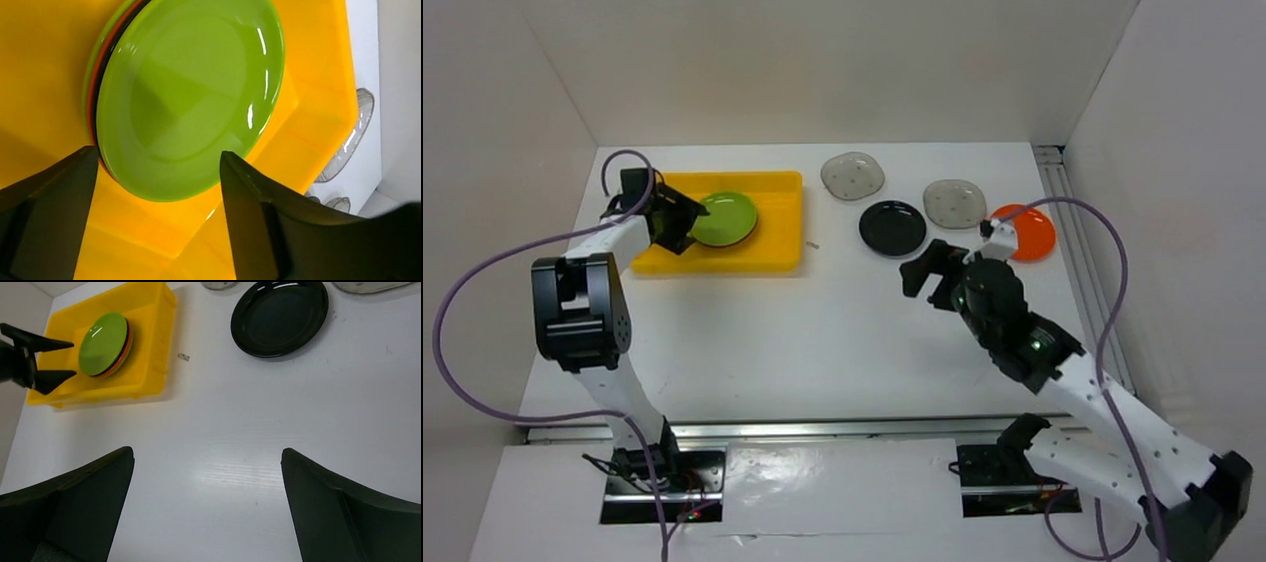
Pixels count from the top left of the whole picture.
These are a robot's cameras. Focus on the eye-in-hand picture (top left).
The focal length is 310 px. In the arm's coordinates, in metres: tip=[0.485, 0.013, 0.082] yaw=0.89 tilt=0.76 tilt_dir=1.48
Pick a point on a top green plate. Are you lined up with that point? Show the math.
Top green plate: pixel (189, 85)
Where the gripper would land if it went straight down: (121, 127)
Gap right in the picture ≈ 0.052 m
Gap up in the picture ≈ 0.012 m
Picture right, in the arm's axes = (cos(yaw), sin(yaw)) = (cos(0.89), sin(0.89)) = (0.629, 0.777)
Picture up, in the arm's axes = (-sin(yaw), cos(yaw)) = (-0.777, 0.629)
Move = gap right * picture right + gap up * picture up = 0.052 * (0.629, 0.777) + 0.012 * (-0.777, 0.629) = (0.023, 0.048) m
Goal = tip + move = (0.485, 0.013) + (0.023, 0.048) = (0.508, 0.061) m
Distance to move = sqrt(0.023^2 + 0.048^2) = 0.053 m
Lined up (within 0.02 m)? 0.053 >= 0.02, so no
